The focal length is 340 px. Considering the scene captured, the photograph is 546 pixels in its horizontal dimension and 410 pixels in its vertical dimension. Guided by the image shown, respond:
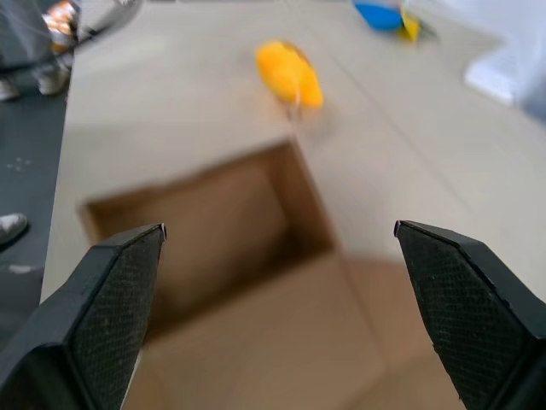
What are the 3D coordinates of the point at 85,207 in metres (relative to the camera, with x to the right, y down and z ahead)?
(-0.117, 0.003, 0.217)

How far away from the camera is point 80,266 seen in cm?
7.0

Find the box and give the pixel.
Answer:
[213, 222]

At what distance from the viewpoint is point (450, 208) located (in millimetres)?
338

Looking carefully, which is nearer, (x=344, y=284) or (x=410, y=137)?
(x=344, y=284)

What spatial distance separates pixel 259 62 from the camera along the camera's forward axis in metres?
0.42

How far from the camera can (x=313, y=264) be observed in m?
0.20

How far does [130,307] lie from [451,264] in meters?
0.07

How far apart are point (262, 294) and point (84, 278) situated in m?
0.12

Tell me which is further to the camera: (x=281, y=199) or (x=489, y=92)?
(x=489, y=92)

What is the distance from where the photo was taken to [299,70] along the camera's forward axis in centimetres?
39.5

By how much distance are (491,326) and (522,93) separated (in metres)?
0.57

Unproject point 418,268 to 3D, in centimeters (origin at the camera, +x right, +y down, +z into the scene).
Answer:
(4.0, 1.7, 9.0)

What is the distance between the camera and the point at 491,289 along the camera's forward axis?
64 millimetres

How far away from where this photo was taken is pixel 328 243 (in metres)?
0.23

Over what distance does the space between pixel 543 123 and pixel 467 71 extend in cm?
13.5

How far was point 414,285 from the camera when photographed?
9.4 cm
